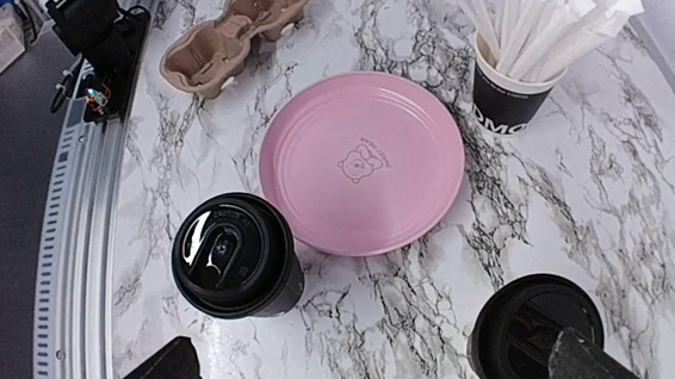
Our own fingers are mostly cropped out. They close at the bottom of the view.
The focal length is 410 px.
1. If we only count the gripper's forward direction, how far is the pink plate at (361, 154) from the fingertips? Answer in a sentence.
For the fingertips to be even with the pink plate, the arm must advance 31.1 cm.
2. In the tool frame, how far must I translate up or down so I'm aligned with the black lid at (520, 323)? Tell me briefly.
It's 9.7 cm down.
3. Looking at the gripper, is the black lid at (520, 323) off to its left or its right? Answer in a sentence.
The black lid at (520, 323) is positioned to the gripper's right.
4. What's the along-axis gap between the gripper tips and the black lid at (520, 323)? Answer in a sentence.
The black lid at (520, 323) lies ahead of the gripper tips, along the gripper axis, by 9.2 cm.
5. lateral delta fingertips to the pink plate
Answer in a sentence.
Lining my fingers up with the pink plate takes a sideways move of 1.0 cm to the left.
